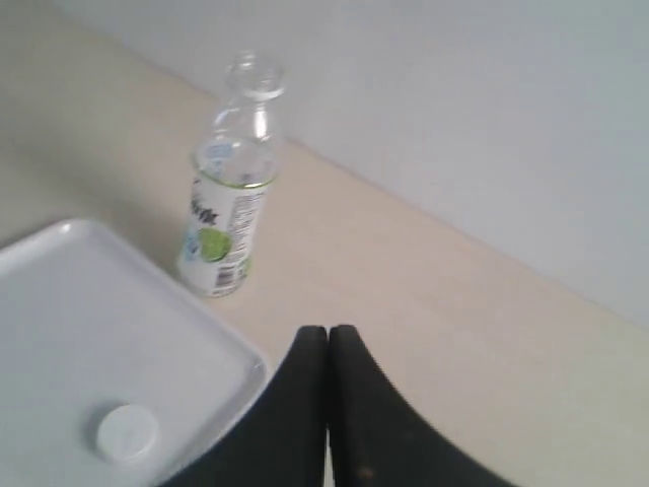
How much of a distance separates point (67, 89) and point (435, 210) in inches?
19.90

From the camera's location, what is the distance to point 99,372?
39.7 centimetres

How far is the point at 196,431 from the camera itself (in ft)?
1.266

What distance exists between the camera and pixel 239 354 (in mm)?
442

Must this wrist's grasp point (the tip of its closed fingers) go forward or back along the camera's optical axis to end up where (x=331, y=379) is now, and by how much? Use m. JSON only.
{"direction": "back", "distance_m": 0.022}

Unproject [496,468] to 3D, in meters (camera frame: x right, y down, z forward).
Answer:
(0.149, 0.211, 0.435)

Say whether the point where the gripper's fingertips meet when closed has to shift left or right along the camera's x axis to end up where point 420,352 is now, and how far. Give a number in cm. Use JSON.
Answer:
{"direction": "right", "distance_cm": 9.7}

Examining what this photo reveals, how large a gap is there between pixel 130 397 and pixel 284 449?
367 millimetres

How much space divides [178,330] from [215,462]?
0.400 m

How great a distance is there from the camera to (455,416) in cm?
46.2

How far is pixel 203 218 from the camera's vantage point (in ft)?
1.386

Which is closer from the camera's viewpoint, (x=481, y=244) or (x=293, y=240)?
(x=293, y=240)

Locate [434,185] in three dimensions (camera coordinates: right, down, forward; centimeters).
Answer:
(14.2, -4.9, 63.8)

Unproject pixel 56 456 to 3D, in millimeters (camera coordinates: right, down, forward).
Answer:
(-184, 160, 347)

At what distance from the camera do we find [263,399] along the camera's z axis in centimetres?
8.4

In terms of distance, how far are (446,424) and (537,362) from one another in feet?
0.501

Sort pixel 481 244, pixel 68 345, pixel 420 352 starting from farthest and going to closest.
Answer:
pixel 481 244 → pixel 420 352 → pixel 68 345

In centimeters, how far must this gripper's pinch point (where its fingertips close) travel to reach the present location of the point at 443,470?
5.8

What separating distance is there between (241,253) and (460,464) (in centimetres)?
40.3

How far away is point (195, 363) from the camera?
0.425 m

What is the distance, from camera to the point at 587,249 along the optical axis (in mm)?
590

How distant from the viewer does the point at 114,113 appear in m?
0.649

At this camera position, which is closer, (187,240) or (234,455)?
(234,455)

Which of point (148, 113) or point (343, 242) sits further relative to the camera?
point (148, 113)

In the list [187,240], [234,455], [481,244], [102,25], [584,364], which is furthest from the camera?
[102,25]

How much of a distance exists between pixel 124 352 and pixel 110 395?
0.037 metres

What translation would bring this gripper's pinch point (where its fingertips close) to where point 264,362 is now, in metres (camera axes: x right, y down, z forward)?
(-0.053, 0.087, 0.314)
